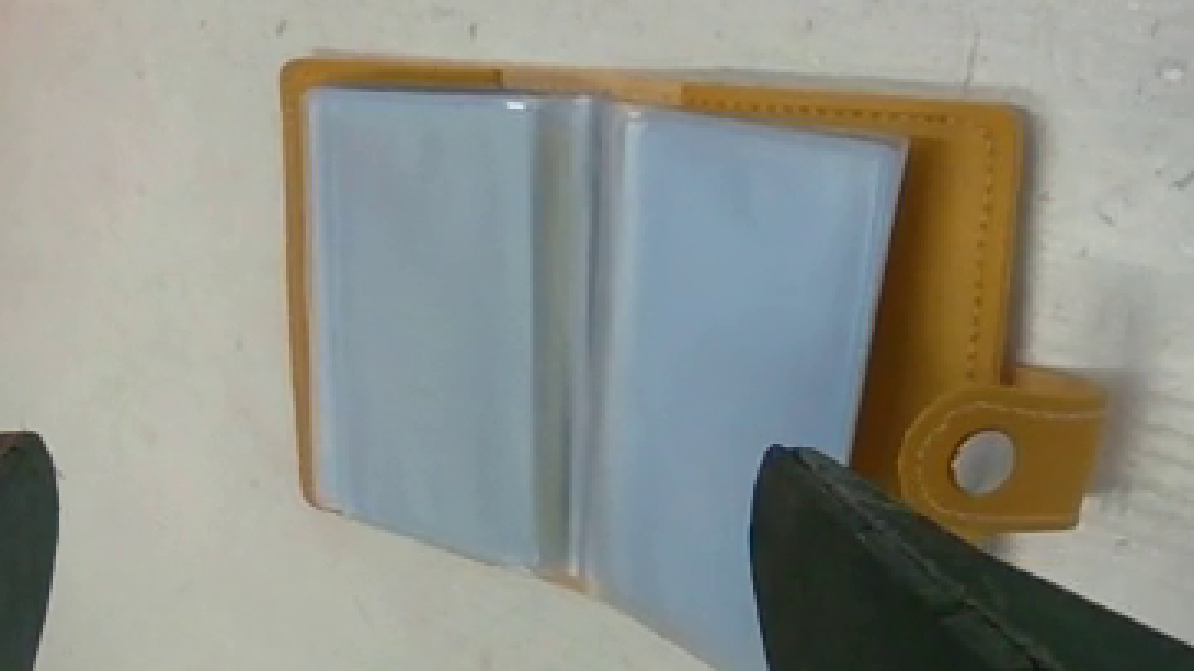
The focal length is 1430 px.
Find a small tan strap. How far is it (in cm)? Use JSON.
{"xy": [1004, 442], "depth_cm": 21.7}
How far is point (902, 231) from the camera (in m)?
0.232
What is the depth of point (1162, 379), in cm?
21.4
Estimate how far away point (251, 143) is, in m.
0.335
